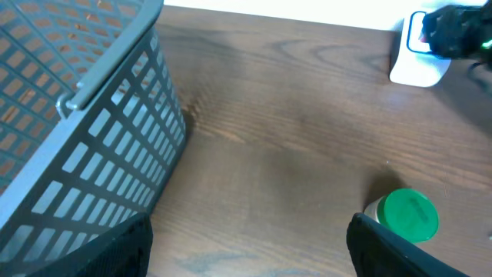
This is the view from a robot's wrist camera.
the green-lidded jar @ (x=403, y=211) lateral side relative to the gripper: Right
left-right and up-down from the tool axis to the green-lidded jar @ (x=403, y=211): Right by 20.1 centimetres and down by 15.1 centimetres
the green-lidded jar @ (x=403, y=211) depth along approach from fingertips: 17.5 centimetres
